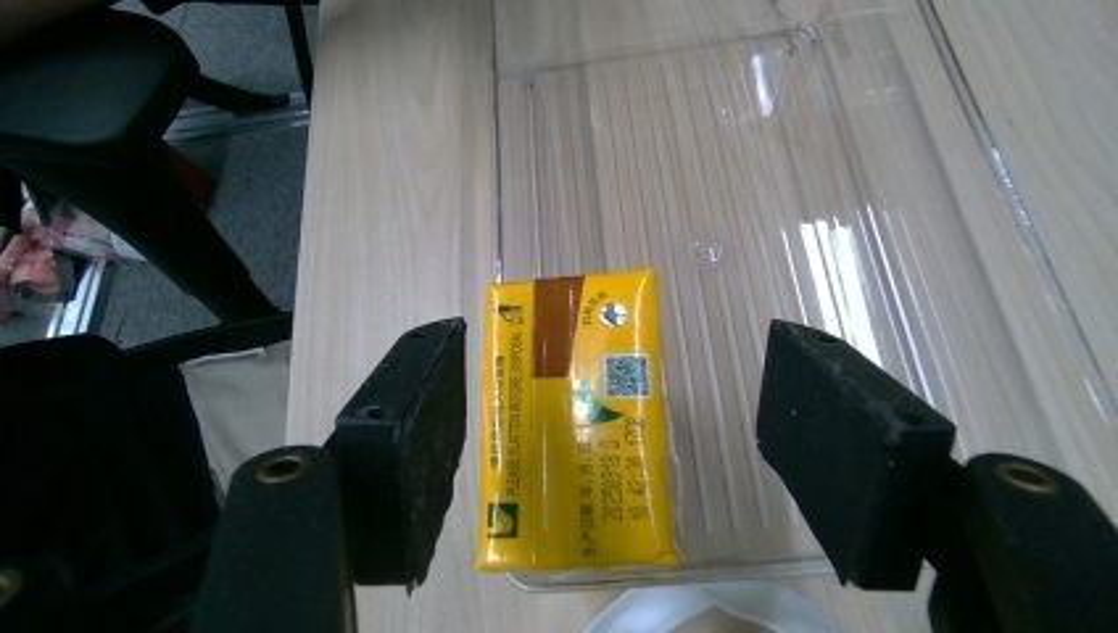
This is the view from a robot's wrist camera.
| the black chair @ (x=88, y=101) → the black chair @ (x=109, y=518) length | 22 cm |
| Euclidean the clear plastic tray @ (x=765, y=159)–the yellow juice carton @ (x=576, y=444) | 20 cm |
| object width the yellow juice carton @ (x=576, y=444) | 4 cm |
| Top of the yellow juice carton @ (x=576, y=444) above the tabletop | 11 cm |
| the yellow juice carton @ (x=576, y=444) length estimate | 6 cm |
